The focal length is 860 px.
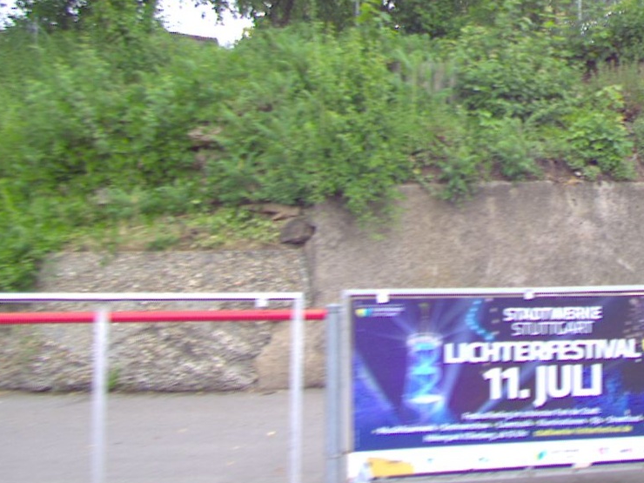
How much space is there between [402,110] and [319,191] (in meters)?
1.07

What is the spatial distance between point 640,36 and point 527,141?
9.50 feet

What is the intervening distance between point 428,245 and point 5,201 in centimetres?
397

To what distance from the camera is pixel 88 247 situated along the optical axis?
8.19 meters

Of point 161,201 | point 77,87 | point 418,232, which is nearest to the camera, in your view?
point 418,232

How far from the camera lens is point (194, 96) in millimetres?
9331

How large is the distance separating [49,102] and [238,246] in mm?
2484

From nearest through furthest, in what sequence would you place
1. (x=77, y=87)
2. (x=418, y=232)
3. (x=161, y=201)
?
(x=418, y=232) < (x=161, y=201) < (x=77, y=87)

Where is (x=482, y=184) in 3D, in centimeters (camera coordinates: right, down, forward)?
(153, -53, 806)

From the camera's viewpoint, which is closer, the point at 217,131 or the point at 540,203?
the point at 540,203

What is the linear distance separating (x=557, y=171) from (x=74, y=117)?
4938mm

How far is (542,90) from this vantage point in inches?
352

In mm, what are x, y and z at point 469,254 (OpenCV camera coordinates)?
(1386, 121, 7993)

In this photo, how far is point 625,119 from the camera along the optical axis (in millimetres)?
8755

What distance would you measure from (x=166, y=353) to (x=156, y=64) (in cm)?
497

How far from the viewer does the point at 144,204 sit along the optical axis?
28.7 ft

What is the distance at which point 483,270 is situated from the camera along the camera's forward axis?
314 inches

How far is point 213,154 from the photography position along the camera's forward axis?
905 centimetres

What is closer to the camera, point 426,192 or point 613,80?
point 426,192

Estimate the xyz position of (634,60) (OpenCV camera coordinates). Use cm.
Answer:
(382, -214, 1009)

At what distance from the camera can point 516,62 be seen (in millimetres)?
8836

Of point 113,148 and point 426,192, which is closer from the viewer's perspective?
point 426,192

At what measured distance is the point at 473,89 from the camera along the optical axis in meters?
9.17
